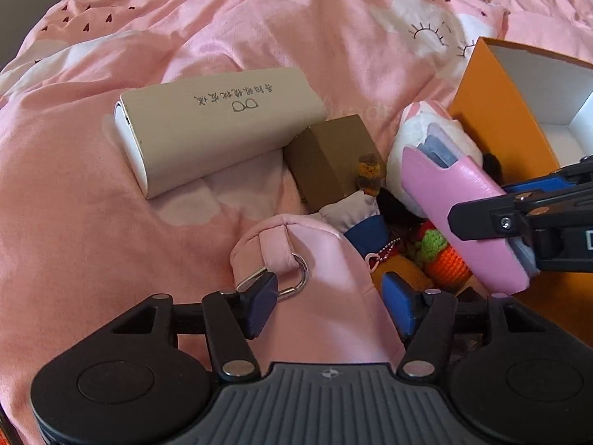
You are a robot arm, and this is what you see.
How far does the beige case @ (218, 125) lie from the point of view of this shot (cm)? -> About 17.3 centimetres
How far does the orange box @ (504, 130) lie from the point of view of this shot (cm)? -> About 20.7 centimetres
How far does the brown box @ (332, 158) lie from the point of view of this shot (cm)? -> About 21.6 centimetres
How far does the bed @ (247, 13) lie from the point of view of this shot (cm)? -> About 25.8 centimetres
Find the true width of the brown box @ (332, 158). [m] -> About 0.070 metres
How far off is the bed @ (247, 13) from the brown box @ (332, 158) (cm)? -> About 18.6 centimetres
